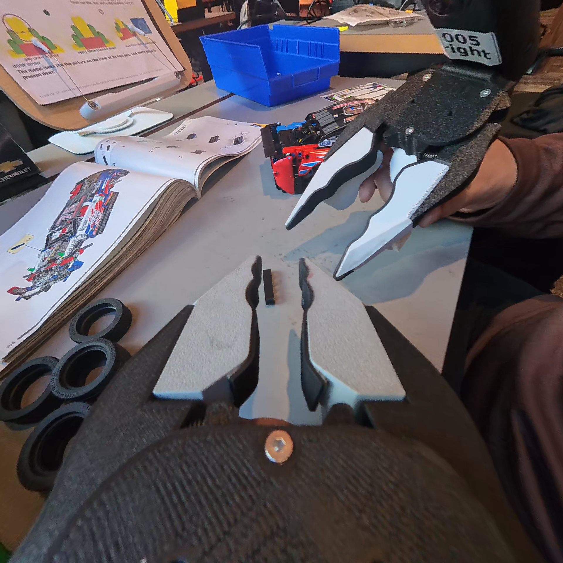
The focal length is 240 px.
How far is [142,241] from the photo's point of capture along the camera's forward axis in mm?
259

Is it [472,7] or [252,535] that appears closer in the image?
[252,535]

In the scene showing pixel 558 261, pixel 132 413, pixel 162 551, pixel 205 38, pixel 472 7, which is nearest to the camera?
pixel 162 551

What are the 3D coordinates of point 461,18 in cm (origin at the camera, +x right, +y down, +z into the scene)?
(9.5, -13.9, 12.4)

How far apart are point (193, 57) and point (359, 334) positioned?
98.93 inches

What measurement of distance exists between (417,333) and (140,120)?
0.676m

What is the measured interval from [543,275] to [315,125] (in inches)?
38.48

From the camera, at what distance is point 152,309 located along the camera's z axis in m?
0.214

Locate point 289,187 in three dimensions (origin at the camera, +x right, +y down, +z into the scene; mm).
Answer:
(10, -121, 303)

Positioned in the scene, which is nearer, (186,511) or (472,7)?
(186,511)

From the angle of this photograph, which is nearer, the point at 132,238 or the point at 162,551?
the point at 162,551

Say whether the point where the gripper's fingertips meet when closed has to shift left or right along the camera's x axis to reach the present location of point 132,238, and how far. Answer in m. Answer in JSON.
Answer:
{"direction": "left", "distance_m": 0.158}

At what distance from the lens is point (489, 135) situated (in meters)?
0.146

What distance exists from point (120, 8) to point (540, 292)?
78.5 centimetres

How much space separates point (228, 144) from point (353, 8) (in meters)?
0.589

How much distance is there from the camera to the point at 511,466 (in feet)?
0.493

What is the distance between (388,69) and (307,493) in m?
0.856

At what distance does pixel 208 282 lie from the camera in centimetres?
23.0

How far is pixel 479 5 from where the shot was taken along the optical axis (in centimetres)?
11.3

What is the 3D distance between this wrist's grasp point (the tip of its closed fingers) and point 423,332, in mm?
128

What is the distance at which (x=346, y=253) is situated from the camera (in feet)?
0.577

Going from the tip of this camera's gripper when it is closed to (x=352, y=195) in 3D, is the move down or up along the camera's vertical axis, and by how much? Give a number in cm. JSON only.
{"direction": "up", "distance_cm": 7.0}

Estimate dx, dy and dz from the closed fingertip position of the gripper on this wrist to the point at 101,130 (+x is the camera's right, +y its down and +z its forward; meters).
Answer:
(-0.378, -0.302, 0.343)

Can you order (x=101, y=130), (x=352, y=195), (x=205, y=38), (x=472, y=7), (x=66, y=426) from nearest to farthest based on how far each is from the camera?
(x=472, y=7) < (x=66, y=426) < (x=352, y=195) < (x=101, y=130) < (x=205, y=38)

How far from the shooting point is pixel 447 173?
15.3cm

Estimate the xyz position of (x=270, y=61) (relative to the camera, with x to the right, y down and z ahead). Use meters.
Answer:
(-0.033, -0.657, 0.705)

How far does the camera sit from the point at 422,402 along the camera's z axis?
62 millimetres
